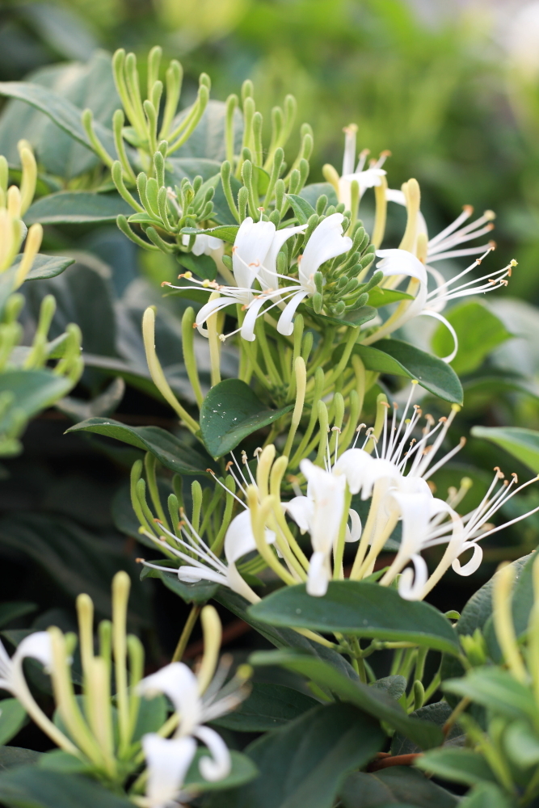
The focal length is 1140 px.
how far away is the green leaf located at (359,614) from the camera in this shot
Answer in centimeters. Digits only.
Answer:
27.2
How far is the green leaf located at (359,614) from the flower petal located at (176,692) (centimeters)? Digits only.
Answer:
4.9
